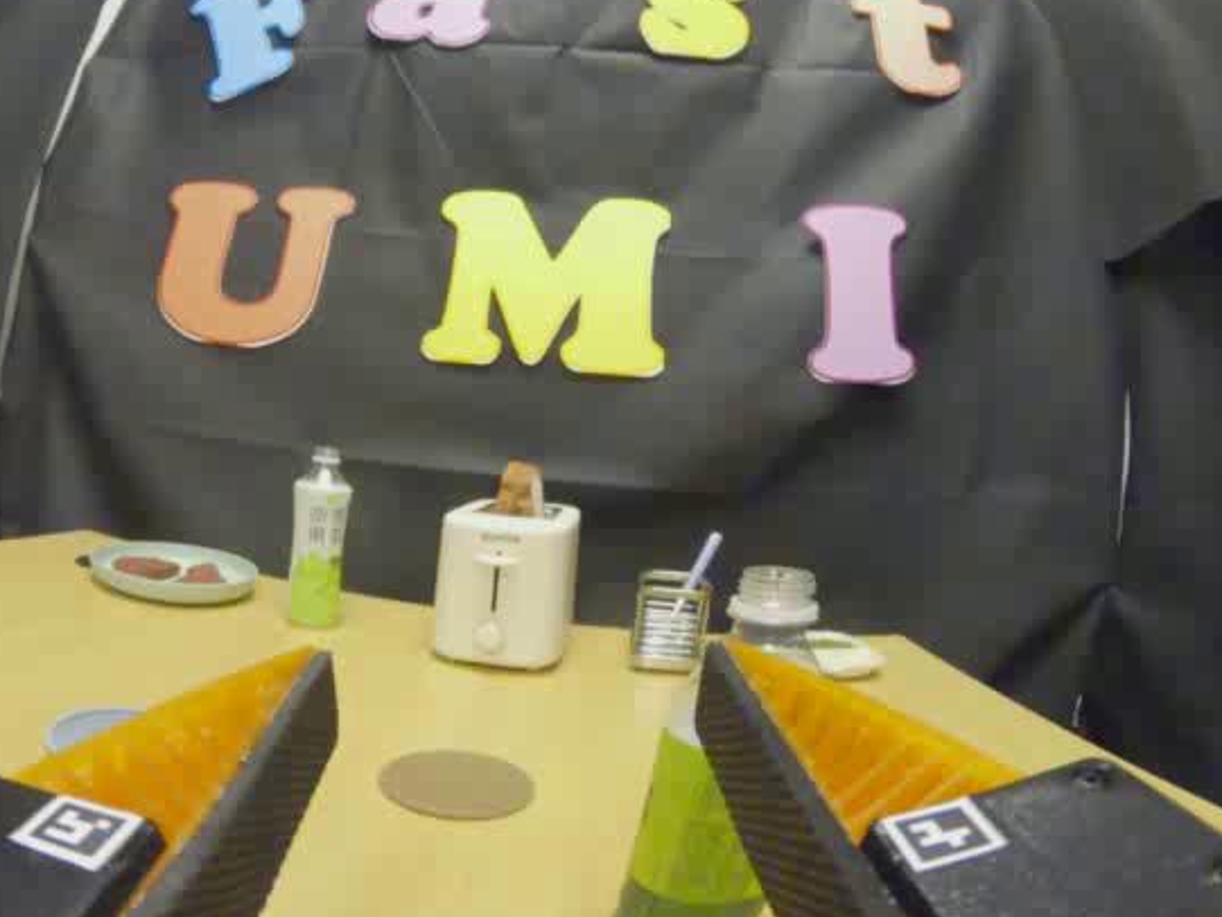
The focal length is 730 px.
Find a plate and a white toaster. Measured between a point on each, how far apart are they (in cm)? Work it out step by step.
Plate: at (152, 581), depth: about 67.5 cm
White toaster: at (502, 554), depth: about 64.9 cm
Difference across the image: about 38.7 cm
Depth difference = 67.5 - 64.9 = 2.6 cm
Total distance = sqrt(difference across the image^2 + depth difference^2) = sqrt(38.7^2 + 2.6^2) = 38.8 cm
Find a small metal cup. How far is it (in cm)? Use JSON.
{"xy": [674, 610], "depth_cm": 68.2}
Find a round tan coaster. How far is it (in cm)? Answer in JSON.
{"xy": [452, 784], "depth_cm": 38.2}
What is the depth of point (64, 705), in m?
0.369
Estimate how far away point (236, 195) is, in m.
1.099
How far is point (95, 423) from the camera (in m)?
1.020
